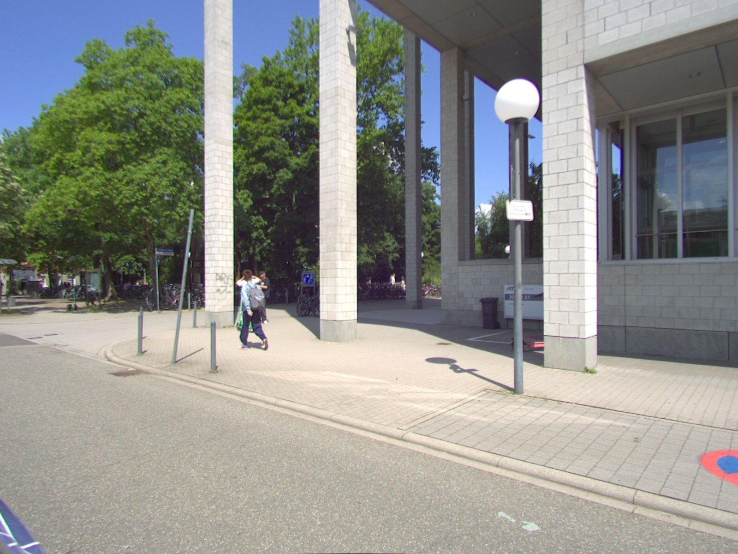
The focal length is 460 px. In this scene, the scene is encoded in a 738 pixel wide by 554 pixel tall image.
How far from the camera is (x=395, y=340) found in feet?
34.7

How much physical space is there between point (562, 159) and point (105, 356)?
9.91m

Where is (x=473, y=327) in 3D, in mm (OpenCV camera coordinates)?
(3116, 1477, 13921)

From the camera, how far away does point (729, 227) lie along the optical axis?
8624 mm

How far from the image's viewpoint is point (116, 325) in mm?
16393

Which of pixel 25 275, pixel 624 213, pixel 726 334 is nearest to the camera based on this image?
pixel 726 334

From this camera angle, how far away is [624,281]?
9.25 meters

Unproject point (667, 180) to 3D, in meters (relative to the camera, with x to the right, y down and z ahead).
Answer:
(5.86, -1.84, 9.19)

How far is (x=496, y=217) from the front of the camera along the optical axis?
57954mm

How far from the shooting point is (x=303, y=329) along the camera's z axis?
43.1 feet

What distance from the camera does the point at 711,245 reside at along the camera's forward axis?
29.0 ft

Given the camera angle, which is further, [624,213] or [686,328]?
[624,213]

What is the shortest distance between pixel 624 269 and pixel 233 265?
10924 mm

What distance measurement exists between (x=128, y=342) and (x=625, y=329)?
1132 cm

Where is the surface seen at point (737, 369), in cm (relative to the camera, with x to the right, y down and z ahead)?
(554, 135, 708)

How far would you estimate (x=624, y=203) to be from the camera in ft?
31.9

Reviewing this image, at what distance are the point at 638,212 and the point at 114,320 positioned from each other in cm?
1811

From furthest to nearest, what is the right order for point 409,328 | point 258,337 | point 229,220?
point 229,220
point 409,328
point 258,337

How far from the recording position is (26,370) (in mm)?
8099

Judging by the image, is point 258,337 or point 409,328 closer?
point 258,337

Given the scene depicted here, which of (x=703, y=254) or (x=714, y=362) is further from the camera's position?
(x=703, y=254)

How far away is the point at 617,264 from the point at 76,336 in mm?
14412

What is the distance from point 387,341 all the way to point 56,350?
7.88 metres
